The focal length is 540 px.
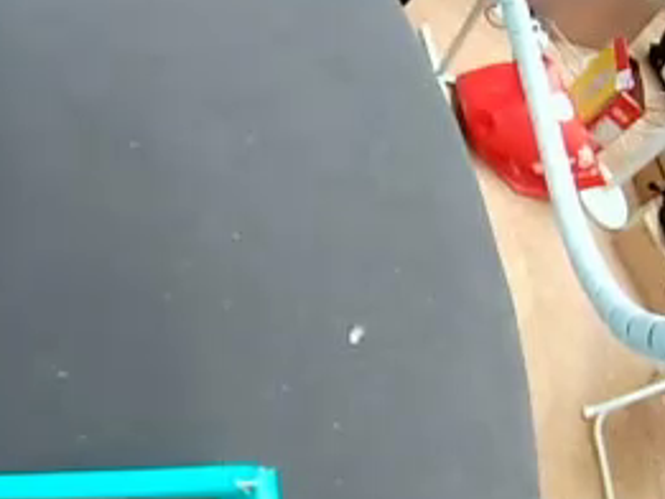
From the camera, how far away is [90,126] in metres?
0.37

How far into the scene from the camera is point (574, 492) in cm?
122.7

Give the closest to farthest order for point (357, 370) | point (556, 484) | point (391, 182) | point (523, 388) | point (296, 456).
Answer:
point (296, 456), point (357, 370), point (523, 388), point (391, 182), point (556, 484)

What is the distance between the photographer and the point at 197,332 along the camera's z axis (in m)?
0.32

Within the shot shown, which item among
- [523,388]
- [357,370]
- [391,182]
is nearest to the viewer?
[357,370]

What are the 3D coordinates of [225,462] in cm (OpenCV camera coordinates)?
(-6.0, 12.4, 29.4)

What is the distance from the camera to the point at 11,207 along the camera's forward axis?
0.32 metres

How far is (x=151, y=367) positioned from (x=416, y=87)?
0.34 m

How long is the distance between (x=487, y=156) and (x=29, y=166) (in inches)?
55.07

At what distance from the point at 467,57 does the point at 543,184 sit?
0.51m

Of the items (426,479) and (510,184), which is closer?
(426,479)

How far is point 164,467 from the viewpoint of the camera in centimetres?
28.2

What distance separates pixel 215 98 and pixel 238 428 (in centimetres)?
25.0

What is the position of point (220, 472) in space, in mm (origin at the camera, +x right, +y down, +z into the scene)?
(-36, 74, 166)

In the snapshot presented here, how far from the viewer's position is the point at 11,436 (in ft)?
0.85

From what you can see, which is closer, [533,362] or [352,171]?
[352,171]

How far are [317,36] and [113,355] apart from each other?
0.33 meters

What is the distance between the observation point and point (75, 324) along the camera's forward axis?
0.30m

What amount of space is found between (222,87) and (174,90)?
0.04 meters

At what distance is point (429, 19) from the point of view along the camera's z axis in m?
1.81

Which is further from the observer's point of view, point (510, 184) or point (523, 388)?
point (510, 184)

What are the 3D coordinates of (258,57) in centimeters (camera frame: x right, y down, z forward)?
(-5.1, -16.4, 43.8)

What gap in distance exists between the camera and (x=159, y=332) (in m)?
0.32
